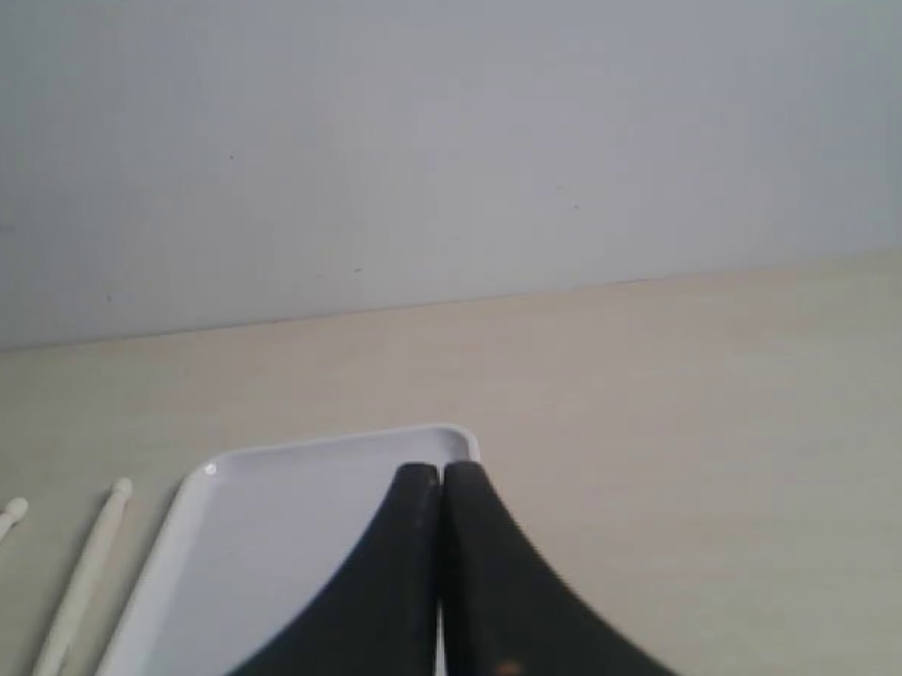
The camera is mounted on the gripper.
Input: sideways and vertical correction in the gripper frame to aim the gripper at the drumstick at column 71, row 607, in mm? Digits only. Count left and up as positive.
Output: (195, -217)
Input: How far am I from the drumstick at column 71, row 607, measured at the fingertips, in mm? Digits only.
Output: 366
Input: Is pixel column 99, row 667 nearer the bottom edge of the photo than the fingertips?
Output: yes
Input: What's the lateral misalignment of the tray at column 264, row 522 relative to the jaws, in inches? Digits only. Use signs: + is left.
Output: 4.0
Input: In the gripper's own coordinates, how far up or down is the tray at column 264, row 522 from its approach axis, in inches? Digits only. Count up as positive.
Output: -7.9
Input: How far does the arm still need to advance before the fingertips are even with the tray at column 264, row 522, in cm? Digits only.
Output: 27.5
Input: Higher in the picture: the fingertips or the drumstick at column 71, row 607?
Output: the fingertips
